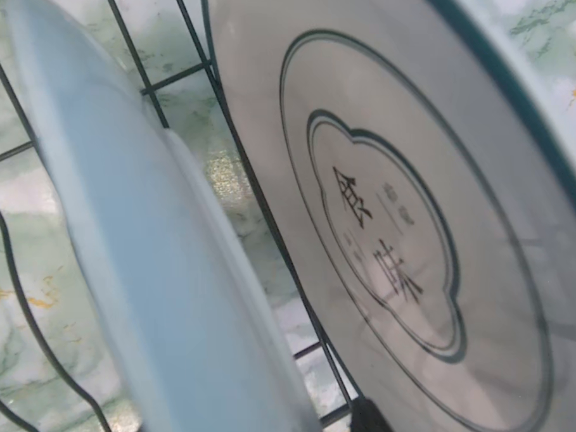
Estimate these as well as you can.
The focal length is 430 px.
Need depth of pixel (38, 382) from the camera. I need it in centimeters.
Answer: Pixel (38, 382) sits about 20.0 cm away.
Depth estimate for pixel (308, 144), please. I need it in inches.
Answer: Pixel (308, 144) sits about 4.9 in away.
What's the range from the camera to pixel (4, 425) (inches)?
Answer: I'd estimate 7.8 in.
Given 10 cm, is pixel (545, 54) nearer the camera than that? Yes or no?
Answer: No.
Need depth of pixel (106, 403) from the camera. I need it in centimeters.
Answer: Its depth is about 21.0 cm.
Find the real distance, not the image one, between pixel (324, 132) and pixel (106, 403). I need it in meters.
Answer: It comes to 0.176 m.
